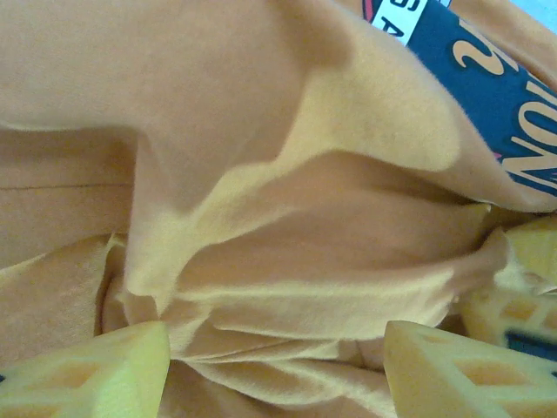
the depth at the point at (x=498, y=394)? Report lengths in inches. About 2.4 inches.
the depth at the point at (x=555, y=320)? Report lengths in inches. About 4.4 inches.
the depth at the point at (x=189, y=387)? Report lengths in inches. About 5.7 inches.
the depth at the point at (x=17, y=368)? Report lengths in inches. About 2.7 inches.
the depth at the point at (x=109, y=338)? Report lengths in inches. About 3.1 inches.
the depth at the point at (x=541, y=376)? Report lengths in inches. About 2.5 inches.
